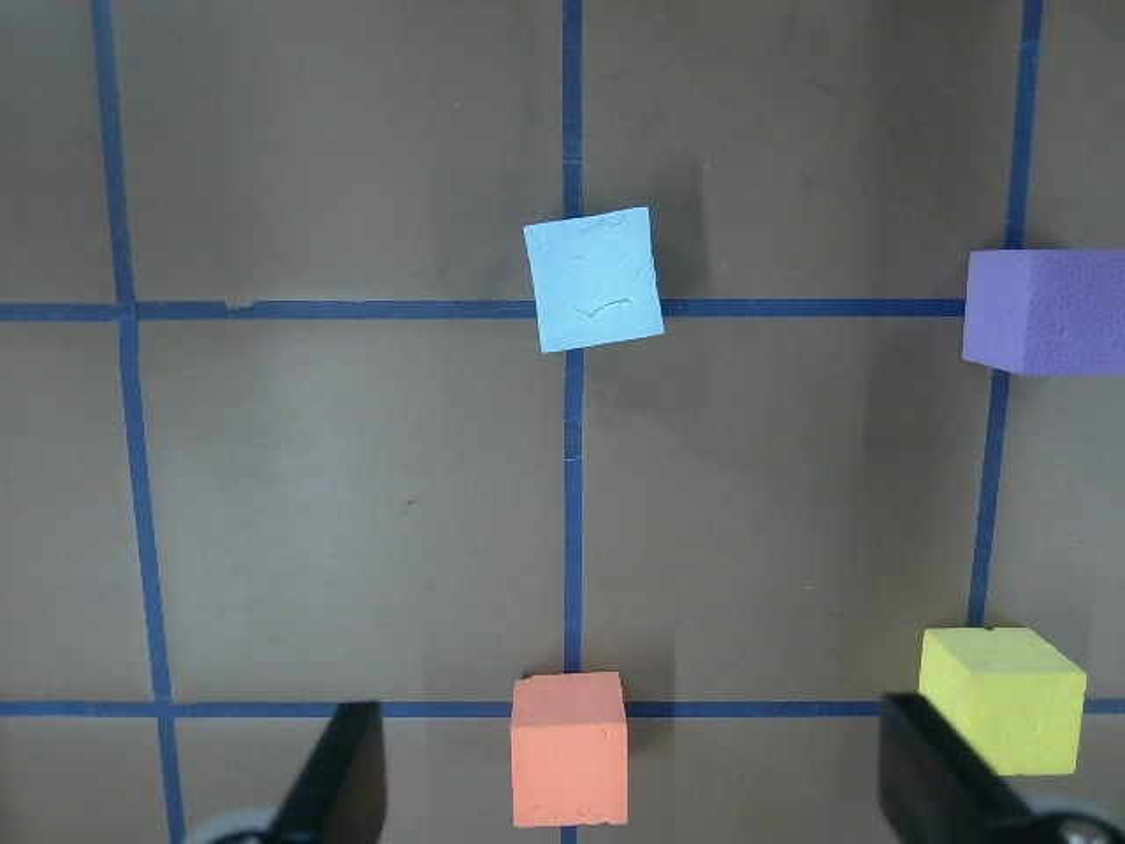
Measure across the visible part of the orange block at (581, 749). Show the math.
Actual size: about 6.0 cm
Edges: (512, 749), (628, 749)
Size in pixels = 628 - 512 = 116 px
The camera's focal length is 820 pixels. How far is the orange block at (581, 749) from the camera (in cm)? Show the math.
Depth = focal length * actual size / size in pixels = 820 * 6.0 / 116 = 42.4 cm
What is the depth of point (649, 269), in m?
0.384
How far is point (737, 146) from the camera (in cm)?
42.9
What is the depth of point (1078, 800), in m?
0.498
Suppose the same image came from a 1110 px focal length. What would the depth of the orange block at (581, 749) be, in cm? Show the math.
Depth = focal length * actual size / size in pixels = 1110 * 6.0 / 116 = 57.4 cm
